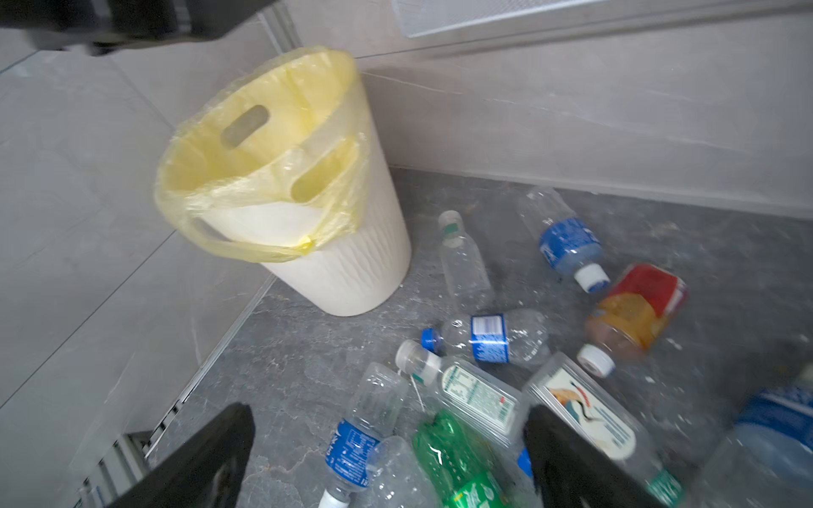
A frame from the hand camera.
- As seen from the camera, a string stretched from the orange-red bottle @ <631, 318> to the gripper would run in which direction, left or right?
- left
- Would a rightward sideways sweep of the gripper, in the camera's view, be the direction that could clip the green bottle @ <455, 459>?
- yes
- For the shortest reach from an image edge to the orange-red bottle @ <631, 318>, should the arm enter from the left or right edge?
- right
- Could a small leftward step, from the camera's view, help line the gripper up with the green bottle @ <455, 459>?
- no
